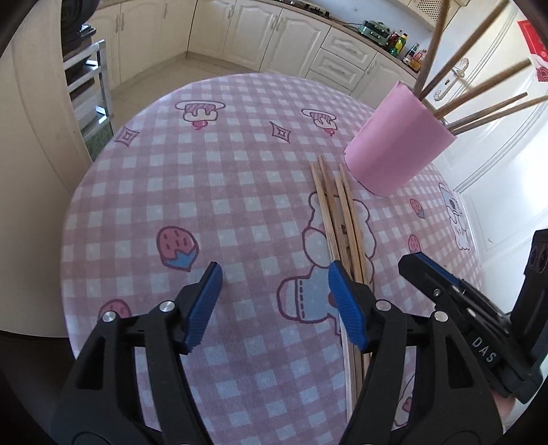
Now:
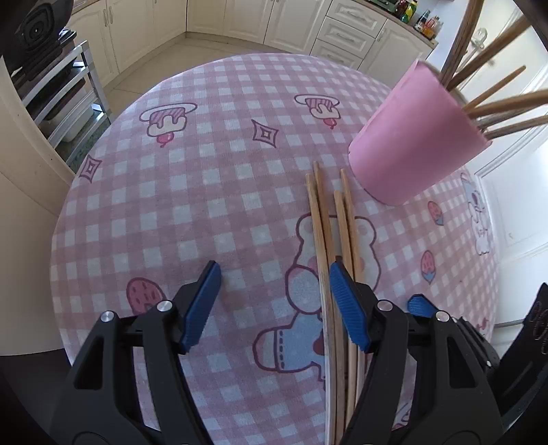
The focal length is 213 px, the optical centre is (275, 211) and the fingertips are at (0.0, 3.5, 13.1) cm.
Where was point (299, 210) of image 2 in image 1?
[310, 187]
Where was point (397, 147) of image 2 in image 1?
[383, 144]
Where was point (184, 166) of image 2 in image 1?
[218, 145]
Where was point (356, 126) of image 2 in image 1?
[350, 136]
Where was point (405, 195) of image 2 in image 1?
[390, 185]
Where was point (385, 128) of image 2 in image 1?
[374, 131]
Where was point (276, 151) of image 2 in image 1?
[290, 145]
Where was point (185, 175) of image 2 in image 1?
[219, 151]
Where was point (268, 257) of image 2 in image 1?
[288, 218]
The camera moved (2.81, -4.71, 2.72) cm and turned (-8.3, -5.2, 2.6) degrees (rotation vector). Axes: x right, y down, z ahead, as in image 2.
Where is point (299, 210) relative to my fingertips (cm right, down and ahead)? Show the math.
Same point in image 1: (310, 187)
Lens distortion: small
Without the rotation = (310, 187) rotated by (8.3, 5.2, -2.6) degrees = (330, 152)
Disparity in y = 152 - 210 = -58 px
Pixels from centre = 152 - 211 = -59 px
Depth = (focal length · move down - pixels from centre · move ahead) / disparity = (213 · (-4.71) - (-59) · 2.72) / (-58) = (-1003.23 - (-160.48)) / (-58) = -842.75 / (-58) = 14.5 cm
Right of the camera = (x - centre x) · depth / focal length = (299 - 275) · 14.5 / 213 = 1.6 cm
Down from the camera = (y - centre y) · depth / focal length = (210 - 211) · 14.5 / 213 = -0.1 cm
From the fingertips = (right, down, depth) - fingertips = (1.6, -0.1, 14.5) - (0.0, 3.5, 13.1) = (1.6, -3.6, 1.4) cm
Between the fingers? no
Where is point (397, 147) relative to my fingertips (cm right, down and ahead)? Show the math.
Same point in image 1: (383, 144)
Lens distortion: too large to triangulate
Depth by eye ≈ 12.3 cm
Right of the camera ≈ 8.3 cm
Down from the camera ≈ -4.4 cm
From the fingertips = (right, down, depth) - fingertips = (8.3, -4.4, 12.3) - (0.0, 3.5, 13.1) = (8.3, -7.9, -0.8) cm
Between the fingers? no
